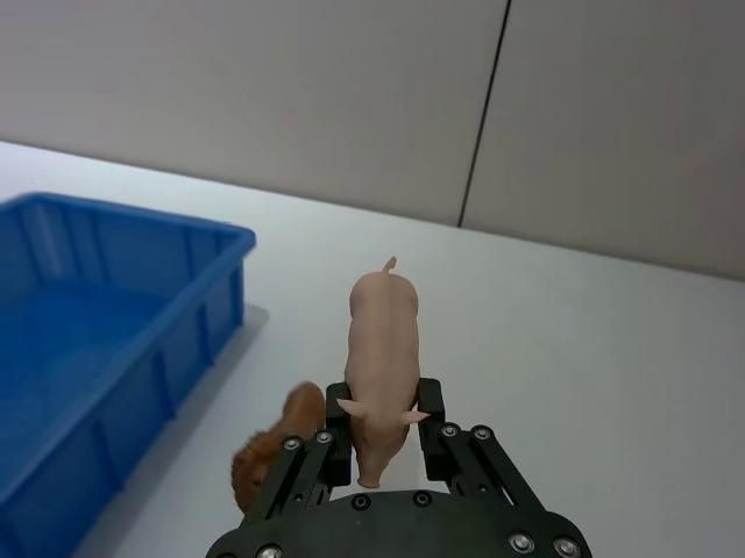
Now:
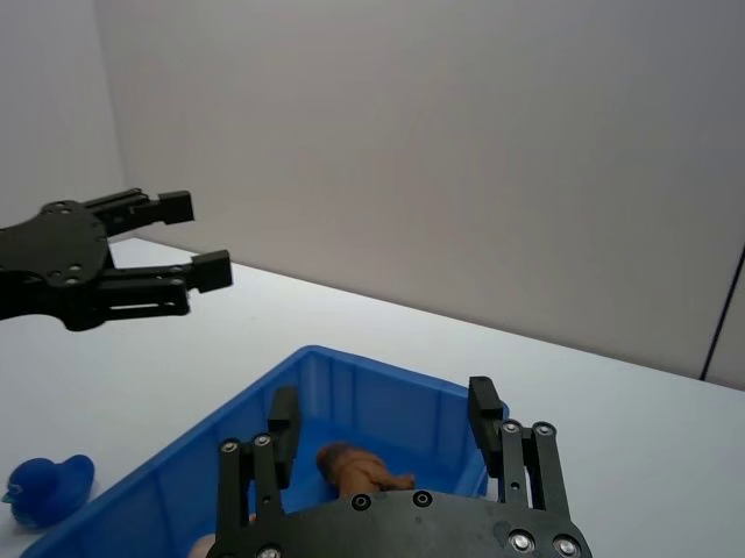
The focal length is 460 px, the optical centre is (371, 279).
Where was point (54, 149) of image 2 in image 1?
out of view
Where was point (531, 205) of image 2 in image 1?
[304, 55]
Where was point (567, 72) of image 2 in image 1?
out of view
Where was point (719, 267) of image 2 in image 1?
[467, 117]
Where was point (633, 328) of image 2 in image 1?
[403, 181]
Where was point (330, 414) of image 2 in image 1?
[76, 271]
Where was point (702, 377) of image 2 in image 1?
[459, 223]
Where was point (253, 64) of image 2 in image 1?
out of view
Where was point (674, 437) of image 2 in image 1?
[424, 266]
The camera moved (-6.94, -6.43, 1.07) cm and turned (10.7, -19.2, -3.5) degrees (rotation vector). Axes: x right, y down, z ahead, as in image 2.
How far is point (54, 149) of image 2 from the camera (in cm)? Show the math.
Same point in image 1: out of view, so can't triangulate
Estimated depth ≈ 74.8 cm
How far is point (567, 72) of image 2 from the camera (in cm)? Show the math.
Same point in image 1: out of view, so can't triangulate
Estimated depth ≈ 46.6 cm
